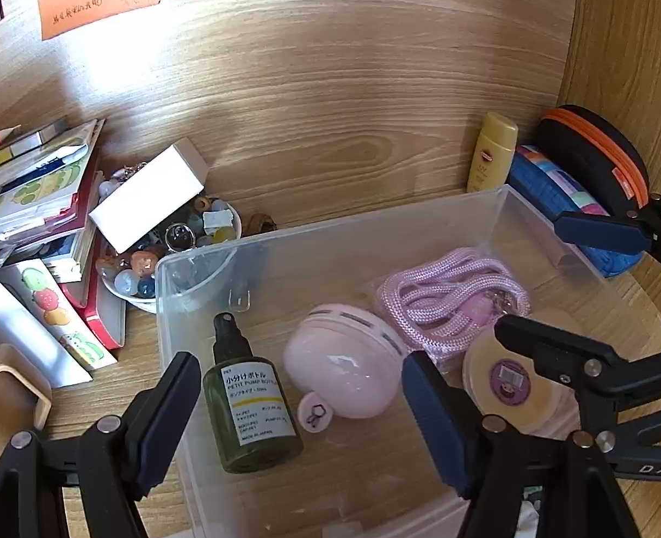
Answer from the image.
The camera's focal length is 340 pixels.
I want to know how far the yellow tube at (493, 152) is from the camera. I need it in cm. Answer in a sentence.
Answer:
The camera is 29.6 centimeters from the yellow tube at (493, 152).
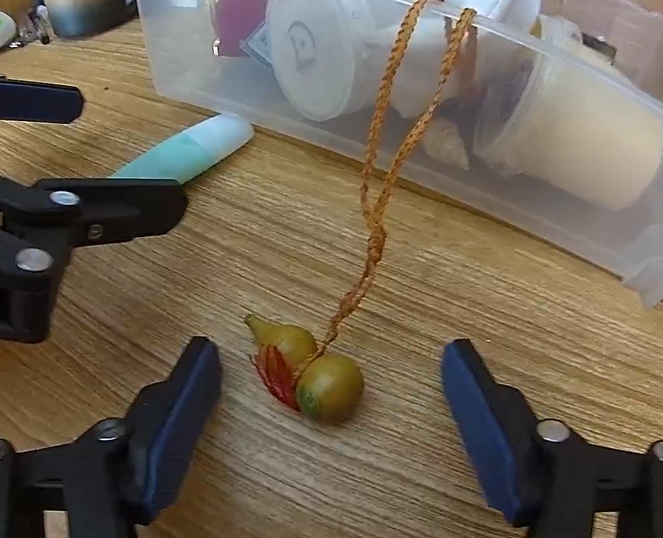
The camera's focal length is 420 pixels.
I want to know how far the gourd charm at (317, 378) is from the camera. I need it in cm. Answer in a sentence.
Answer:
The camera is 10.7 centimeters from the gourd charm at (317, 378).
